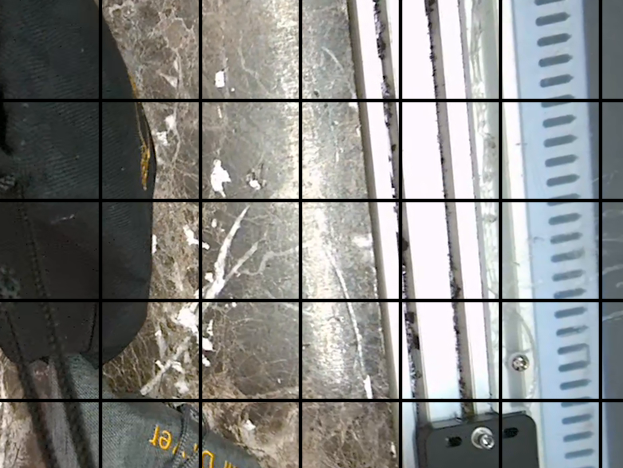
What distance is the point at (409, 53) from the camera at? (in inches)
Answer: 14.8 in
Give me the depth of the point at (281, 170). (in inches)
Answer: 13.9 in
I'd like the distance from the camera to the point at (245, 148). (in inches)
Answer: 13.6 in
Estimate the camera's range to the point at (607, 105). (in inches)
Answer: 16.2 in
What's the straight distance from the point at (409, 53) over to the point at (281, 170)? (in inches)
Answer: 3.9 in
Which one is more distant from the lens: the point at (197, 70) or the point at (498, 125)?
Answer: the point at (498, 125)
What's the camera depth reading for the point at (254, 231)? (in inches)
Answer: 13.7 in
